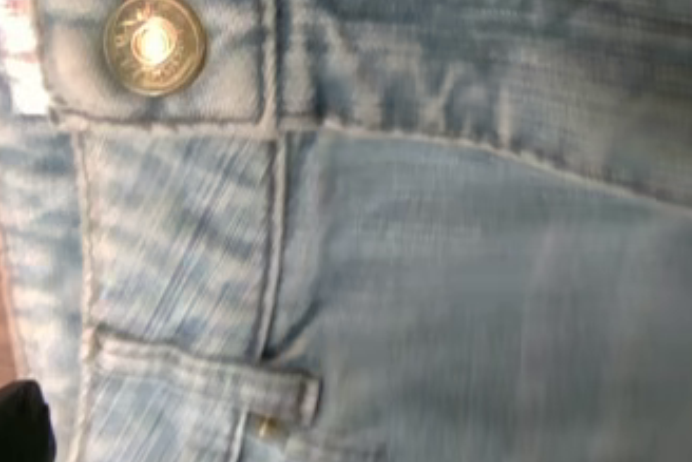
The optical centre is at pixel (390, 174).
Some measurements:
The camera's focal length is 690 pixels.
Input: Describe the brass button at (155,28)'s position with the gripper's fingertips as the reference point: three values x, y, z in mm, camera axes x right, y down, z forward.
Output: [-43, -61, 34]
